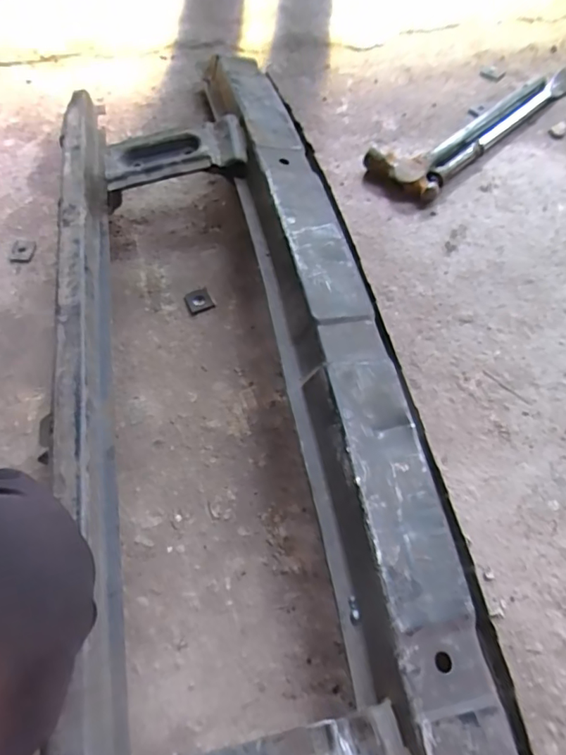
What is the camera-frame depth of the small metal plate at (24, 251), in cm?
74.4
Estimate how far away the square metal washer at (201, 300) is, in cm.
68.2
